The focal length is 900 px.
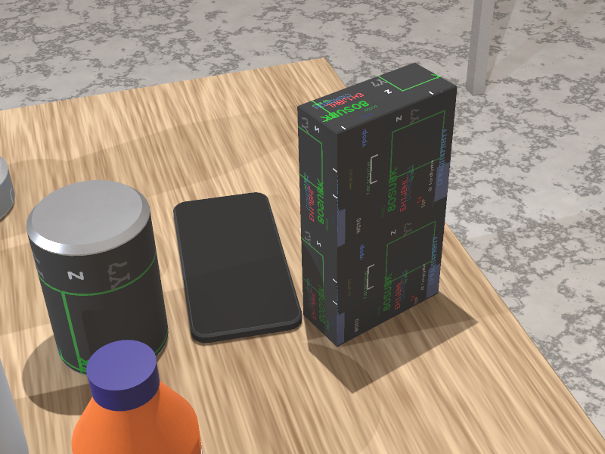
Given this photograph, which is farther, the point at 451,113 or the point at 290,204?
the point at 290,204

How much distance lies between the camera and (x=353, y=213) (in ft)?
1.787

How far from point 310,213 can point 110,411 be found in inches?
8.39

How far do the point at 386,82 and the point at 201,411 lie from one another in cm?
23.2

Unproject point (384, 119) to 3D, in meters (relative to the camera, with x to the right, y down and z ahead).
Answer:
(0.047, -0.062, 0.519)

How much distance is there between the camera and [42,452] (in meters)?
0.540

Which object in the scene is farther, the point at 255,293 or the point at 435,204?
the point at 255,293

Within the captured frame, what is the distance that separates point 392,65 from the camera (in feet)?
7.918

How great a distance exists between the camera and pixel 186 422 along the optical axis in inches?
16.21

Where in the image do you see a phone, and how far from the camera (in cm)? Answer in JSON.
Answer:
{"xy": [234, 268], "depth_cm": 65.8}

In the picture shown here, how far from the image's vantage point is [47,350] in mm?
607

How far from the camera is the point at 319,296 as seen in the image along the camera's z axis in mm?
596

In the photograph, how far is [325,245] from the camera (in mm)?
563

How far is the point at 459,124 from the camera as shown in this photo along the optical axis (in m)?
2.166

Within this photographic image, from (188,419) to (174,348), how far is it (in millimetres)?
195

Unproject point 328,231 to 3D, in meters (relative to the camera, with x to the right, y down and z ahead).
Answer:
(0.016, 0.003, 0.553)

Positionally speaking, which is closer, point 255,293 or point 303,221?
point 303,221

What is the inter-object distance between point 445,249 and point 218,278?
0.173 metres
